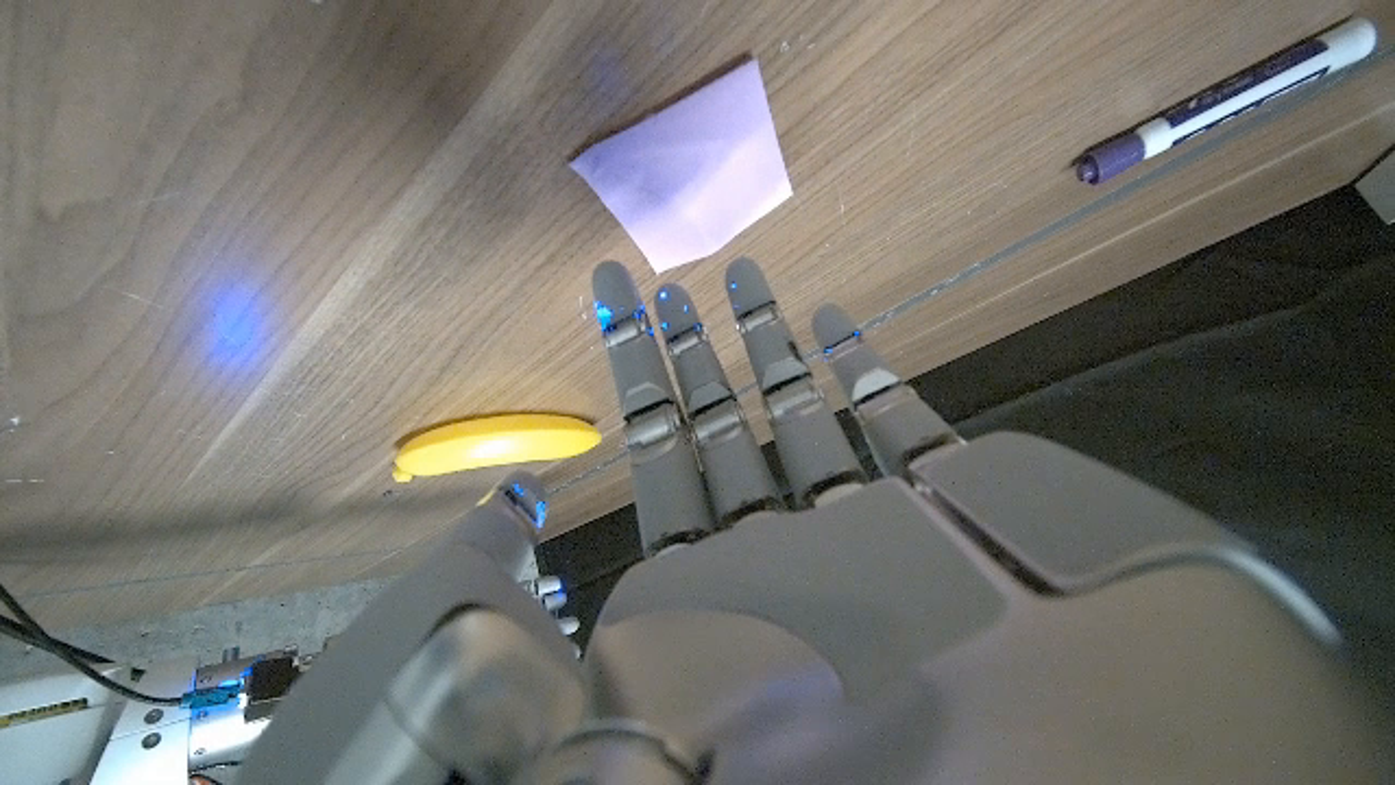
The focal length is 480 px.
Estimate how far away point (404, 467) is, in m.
0.380
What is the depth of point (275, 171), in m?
0.159
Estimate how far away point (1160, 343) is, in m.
0.491
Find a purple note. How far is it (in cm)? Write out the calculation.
Position in the image: (687, 168)
Edges: (618, 218), (775, 129)
Span in pixels = sqrt((775 - 618)**2 + (218 - 129)**2) = 180 px
Real span ~ 7.4 cm
Distance = focal length * real span / span in pixels = 480 * 7.4 / 180 = 19.7 cm
